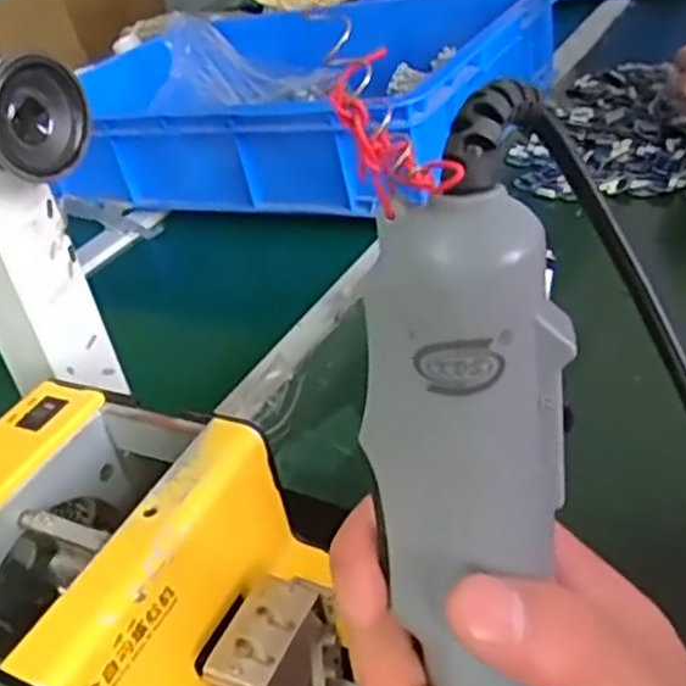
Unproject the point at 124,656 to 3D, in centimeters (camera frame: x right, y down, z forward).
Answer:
(-7.1, 10.2, 25.6)

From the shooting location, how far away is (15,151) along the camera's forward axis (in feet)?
1.082

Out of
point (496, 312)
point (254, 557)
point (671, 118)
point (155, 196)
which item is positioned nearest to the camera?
point (496, 312)

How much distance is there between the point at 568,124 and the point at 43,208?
2.108 feet

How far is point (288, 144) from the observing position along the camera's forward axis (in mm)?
764

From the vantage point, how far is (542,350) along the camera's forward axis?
16.1 cm

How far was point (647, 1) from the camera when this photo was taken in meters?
1.234

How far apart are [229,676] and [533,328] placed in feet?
0.595

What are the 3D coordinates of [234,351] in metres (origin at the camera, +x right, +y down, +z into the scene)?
(-0.143, 0.011, 1.034)

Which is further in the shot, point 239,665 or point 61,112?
point 61,112

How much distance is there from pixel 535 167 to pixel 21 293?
1.872ft

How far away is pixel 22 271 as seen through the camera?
0.372 metres

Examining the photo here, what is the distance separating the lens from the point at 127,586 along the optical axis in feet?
0.850

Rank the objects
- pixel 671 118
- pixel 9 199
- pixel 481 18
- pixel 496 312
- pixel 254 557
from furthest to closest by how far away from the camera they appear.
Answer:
1. pixel 481 18
2. pixel 671 118
3. pixel 9 199
4. pixel 254 557
5. pixel 496 312

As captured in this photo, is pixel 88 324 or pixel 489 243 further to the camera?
pixel 88 324

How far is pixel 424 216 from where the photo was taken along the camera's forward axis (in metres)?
0.159

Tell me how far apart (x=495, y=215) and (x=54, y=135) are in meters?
0.251

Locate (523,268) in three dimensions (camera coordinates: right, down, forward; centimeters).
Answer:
(3.6, -1.5, 16.0)

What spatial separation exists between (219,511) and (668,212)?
55.1cm

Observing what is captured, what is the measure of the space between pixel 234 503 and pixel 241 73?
777 mm

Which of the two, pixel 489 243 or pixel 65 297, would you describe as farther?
pixel 65 297

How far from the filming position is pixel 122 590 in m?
0.257

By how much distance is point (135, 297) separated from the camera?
981mm
